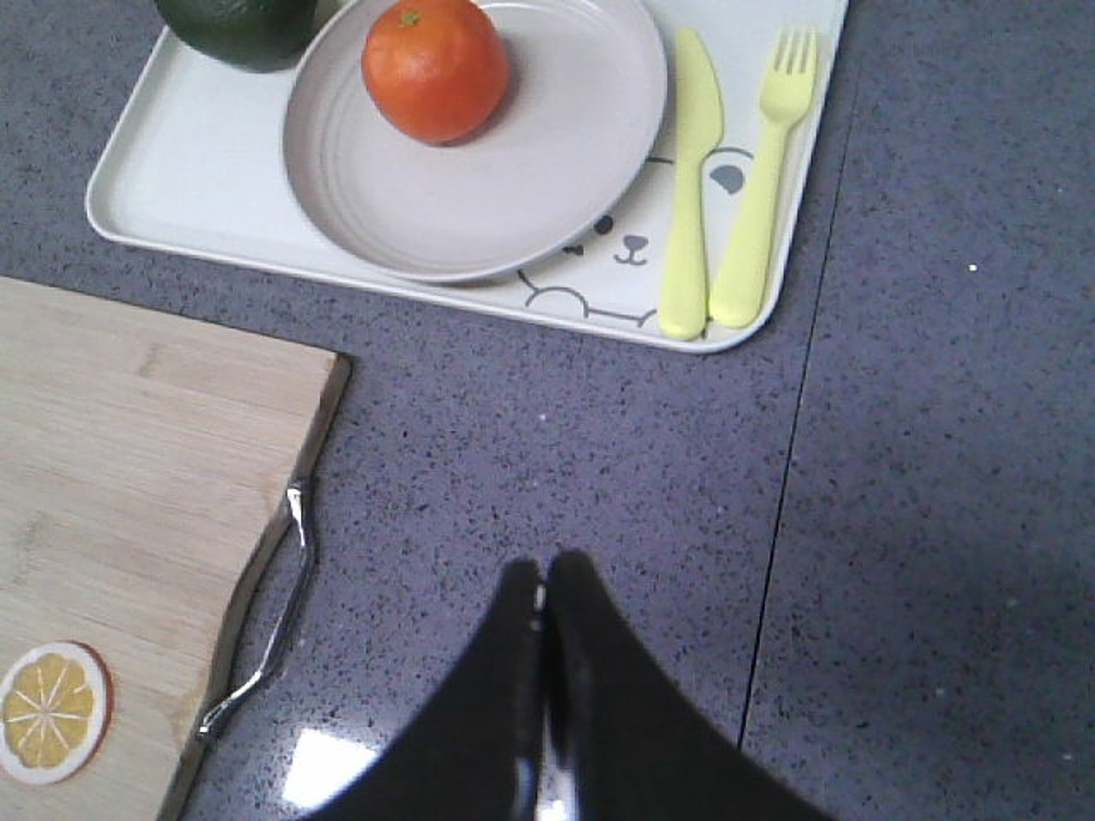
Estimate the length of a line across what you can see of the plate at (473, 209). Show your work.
Real size ≈ 18.9 cm
Edge pixels: (283, 141), (652, 141)
Size in pixels = 652 - 283 = 369 px
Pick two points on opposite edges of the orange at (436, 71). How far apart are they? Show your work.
Real size ≈ 7.0 cm
Edge pixels: (363, 71), (509, 71)
Size in pixels = 509 - 363 = 146 px
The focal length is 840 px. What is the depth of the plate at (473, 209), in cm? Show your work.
Distance from the camera = focal length * real size / size in pixels = 840 * 18.9 / 369 = 43.0 cm
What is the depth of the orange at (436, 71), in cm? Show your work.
Distance from the camera = focal length * real size / size in pixels = 840 * 7.0 / 146 = 40.3 cm
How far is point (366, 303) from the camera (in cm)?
42.5
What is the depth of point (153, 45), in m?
0.515
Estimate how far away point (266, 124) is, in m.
0.474
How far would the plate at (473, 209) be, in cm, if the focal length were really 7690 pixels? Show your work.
Distance from the camera = focal length * real size / size in pixels = 7690 * 18.9 / 369 = 393.9 cm
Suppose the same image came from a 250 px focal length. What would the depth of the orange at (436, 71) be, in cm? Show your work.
Distance from the camera = focal length * real size / size in pixels = 250 * 7.0 / 146 = 12.0 cm
